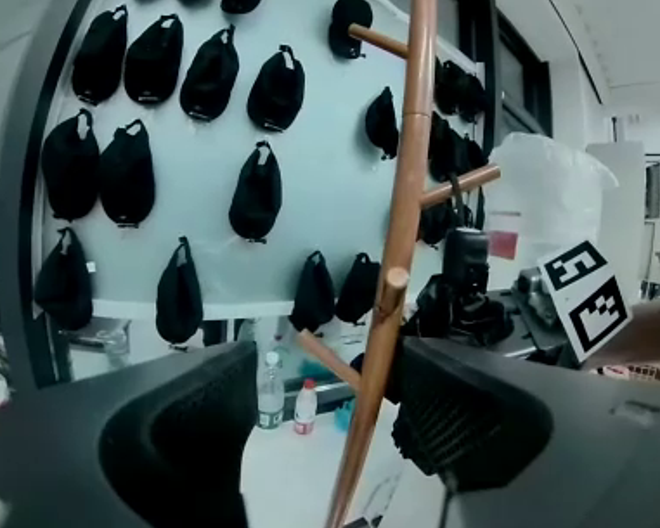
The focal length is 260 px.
Of the peg near (463, 180) and the spot at pixel (300, 51), which sits deeper in the scene?
spot at pixel (300, 51)
At what distance from the camera does the spot at pixel (354, 19) appear in cm? Number only.
62.5
Do you think the spot at pixel (354, 148) or the spot at pixel (172, 94) is closer to the camera?
spot at pixel (172, 94)
At what distance from the camera does the spot at pixel (428, 260) appear in cm? Number only.
112.4
What depth does the camera see the spot at pixel (551, 101) at in cm? Number only.
142.8
